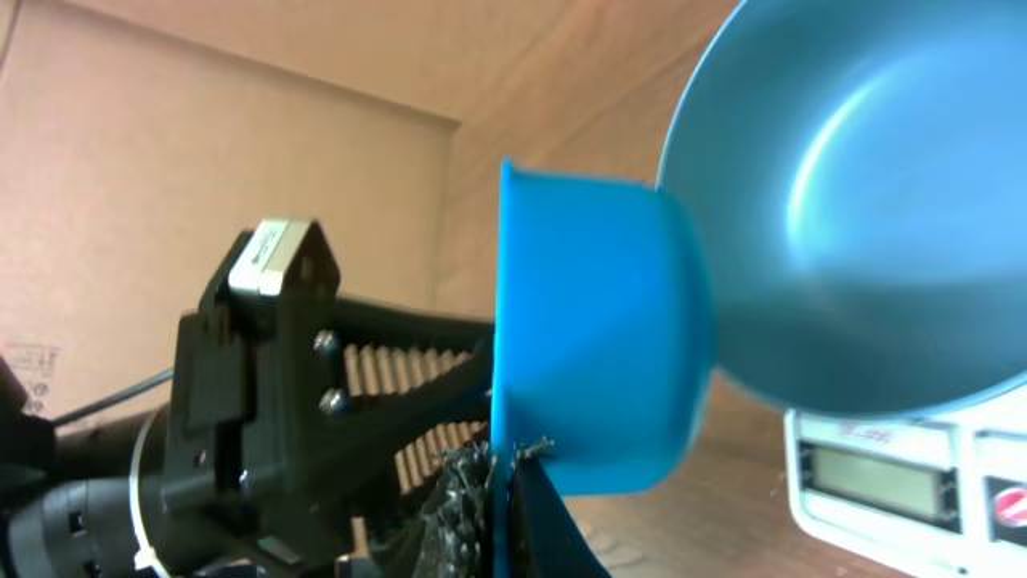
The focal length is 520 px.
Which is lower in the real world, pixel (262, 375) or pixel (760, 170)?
Pixel (760, 170).
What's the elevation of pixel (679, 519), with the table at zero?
0 cm.
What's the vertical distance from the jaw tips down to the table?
22 cm.
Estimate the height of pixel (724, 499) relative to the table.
0 cm.
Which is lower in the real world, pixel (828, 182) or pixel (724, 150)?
Pixel (828, 182).
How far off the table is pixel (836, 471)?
2 cm.
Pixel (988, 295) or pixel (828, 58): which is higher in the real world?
Pixel (828, 58).
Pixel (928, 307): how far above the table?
4 cm.
